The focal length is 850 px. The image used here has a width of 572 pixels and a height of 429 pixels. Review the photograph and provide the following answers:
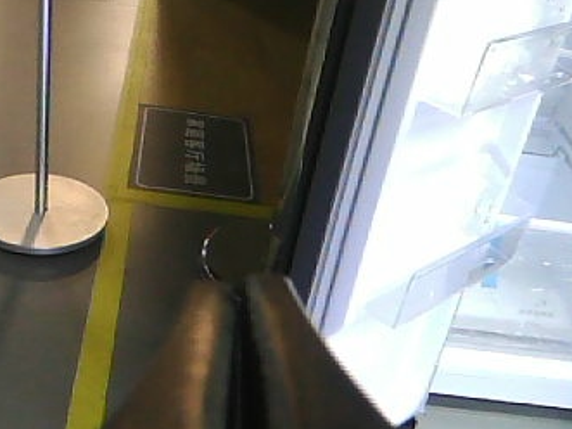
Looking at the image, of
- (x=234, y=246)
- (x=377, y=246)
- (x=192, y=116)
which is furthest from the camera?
(x=192, y=116)

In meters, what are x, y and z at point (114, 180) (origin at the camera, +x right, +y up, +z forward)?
(-0.394, 0.077, 1.948)

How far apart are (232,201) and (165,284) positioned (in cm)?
36.4

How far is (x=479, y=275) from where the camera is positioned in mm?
1148

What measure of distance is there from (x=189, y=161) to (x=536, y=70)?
49.01 inches

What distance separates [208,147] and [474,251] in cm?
111.7

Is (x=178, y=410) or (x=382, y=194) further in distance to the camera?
(x=382, y=194)

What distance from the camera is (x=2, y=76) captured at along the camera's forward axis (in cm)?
229.1

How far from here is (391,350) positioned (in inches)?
48.76

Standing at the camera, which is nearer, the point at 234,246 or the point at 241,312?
the point at 241,312

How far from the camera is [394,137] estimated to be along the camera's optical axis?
2.901 ft

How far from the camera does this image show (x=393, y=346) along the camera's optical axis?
1240mm

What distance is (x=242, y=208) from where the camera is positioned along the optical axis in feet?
6.335

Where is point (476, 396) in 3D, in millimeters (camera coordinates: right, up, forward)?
(320, -306, 1524)

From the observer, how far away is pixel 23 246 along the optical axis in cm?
162.0

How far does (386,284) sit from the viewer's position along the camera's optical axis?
3.457 ft

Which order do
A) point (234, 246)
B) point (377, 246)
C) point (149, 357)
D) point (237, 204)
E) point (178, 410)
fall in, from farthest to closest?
point (237, 204) → point (234, 246) → point (149, 357) → point (377, 246) → point (178, 410)

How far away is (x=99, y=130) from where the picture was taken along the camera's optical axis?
2143 mm

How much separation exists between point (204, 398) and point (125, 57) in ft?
8.427

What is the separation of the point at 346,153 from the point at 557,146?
3.079 ft

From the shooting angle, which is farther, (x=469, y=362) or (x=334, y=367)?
(x=469, y=362)

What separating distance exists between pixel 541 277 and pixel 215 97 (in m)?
1.242

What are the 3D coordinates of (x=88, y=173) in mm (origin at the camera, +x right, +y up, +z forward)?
(-455, 93, 1950)
